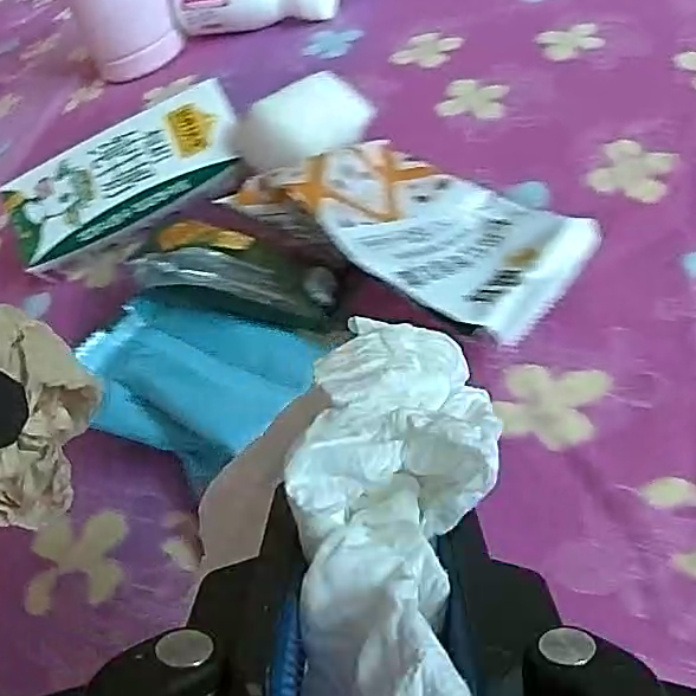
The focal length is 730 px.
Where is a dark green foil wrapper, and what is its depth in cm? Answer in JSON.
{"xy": [232, 272], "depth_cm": 26.1}
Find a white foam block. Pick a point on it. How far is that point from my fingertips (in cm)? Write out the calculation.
Where the fingertips would meet: pixel (362, 526), depth ≈ 12.9 cm
White foam block: pixel (309, 118), depth ≈ 30.5 cm
Ahead = object depth - fingertip depth = 30.5 - 12.9 = 17.6 cm
Right of the fingertips ≈ -2.1 cm
Down from the fingertips ≈ -12.5 cm
Distance = √(ahead² + right² + down²) = √(17.6² + (-2.1)² + (-12.5)²) = 21.7 cm
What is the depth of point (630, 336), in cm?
24.1
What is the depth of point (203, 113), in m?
0.327
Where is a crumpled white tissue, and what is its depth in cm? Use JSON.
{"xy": [392, 551], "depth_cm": 9.2}
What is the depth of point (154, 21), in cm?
46.2
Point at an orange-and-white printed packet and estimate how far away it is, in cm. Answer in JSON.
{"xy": [445, 231], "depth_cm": 28.3}
